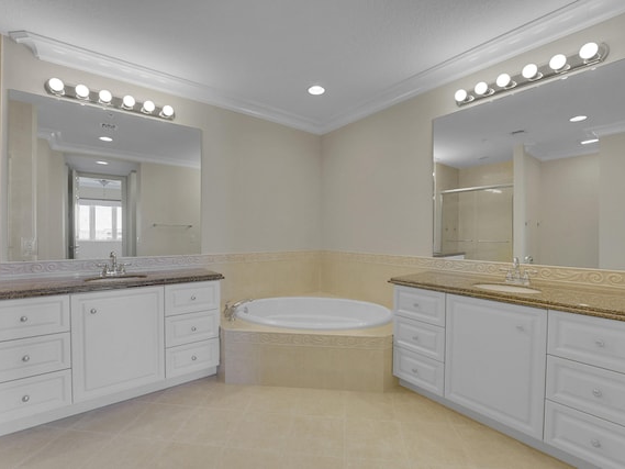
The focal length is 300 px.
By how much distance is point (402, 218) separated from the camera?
2899mm

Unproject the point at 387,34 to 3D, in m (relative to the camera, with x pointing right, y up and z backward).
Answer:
(0.50, 1.35, -2.05)

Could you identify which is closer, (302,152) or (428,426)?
(428,426)

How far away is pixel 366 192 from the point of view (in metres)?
3.25

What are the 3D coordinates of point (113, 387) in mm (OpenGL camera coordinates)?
(-1333, -1024, -2042)

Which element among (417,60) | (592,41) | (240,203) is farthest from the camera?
(240,203)

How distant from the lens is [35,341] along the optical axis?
1796 mm

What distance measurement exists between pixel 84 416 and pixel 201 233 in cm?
157

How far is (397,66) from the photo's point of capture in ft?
8.01

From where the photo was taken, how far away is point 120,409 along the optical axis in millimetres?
2091

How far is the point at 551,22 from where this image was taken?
74.1 inches

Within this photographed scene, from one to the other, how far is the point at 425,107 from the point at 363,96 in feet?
2.01

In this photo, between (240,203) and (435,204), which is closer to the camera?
(435,204)

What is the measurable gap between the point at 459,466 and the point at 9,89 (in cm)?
367

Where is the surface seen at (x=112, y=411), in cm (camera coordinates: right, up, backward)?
(-135, -120, -206)

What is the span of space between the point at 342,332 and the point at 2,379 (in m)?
2.08

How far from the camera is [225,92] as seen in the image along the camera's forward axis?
2.91m

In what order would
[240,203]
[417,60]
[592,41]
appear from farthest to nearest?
[240,203]
[417,60]
[592,41]

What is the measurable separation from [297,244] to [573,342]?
2.60 m

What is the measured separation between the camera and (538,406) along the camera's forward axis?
160cm

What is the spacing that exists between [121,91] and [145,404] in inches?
96.5

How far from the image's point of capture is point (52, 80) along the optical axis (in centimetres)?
221
